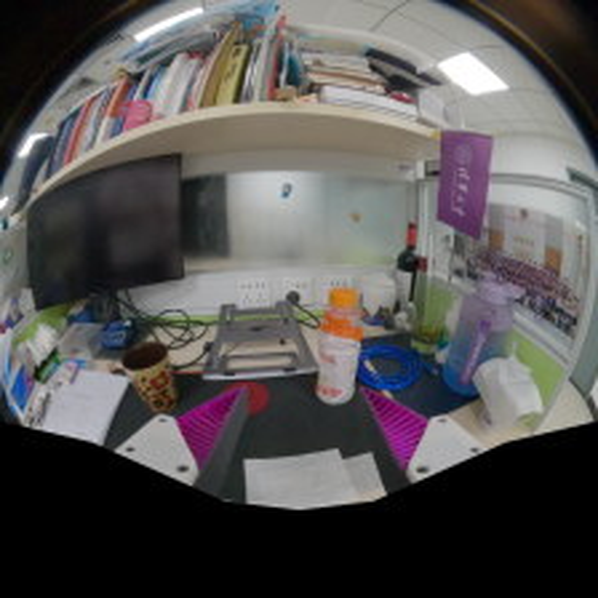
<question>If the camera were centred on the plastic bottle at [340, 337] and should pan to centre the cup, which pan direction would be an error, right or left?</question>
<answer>right</answer>
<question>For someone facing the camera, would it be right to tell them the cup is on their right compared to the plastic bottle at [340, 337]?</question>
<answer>yes</answer>
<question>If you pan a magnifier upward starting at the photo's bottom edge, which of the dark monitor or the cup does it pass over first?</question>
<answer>the cup</answer>
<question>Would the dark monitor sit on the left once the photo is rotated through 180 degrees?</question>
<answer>no</answer>
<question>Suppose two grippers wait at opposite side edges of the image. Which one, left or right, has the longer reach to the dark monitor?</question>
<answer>right</answer>
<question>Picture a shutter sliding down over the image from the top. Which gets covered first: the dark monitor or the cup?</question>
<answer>the dark monitor</answer>
